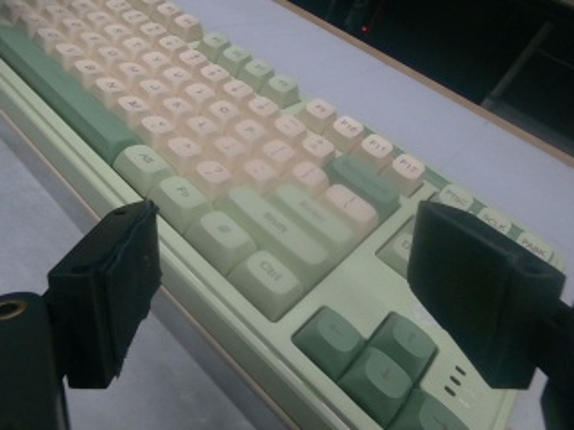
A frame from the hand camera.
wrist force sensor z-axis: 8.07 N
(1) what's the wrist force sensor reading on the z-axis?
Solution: 8.07 N
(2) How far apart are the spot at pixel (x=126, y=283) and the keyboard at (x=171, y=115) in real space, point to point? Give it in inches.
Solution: 5.1
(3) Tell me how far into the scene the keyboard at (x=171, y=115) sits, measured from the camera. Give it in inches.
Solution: 7.2
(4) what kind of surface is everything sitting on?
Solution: it's sitting on a flat, pale greyish surface.
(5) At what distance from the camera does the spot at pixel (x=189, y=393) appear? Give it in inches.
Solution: 4.9
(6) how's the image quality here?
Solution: a bit dim, hazy and soft
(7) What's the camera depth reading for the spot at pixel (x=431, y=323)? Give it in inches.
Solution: 5.8
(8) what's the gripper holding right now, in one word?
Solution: nothing
